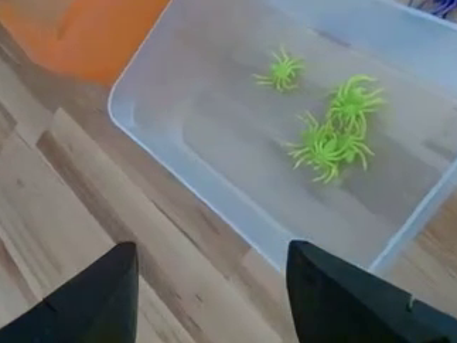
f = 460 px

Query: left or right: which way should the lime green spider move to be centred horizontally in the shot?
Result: Left
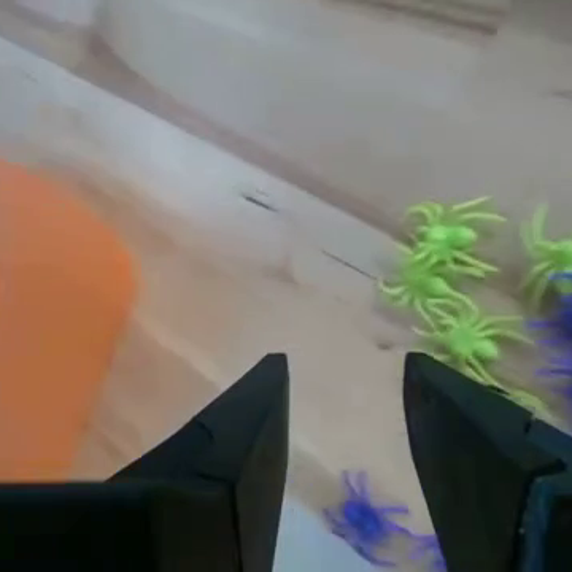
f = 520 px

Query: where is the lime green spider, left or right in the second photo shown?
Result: Right
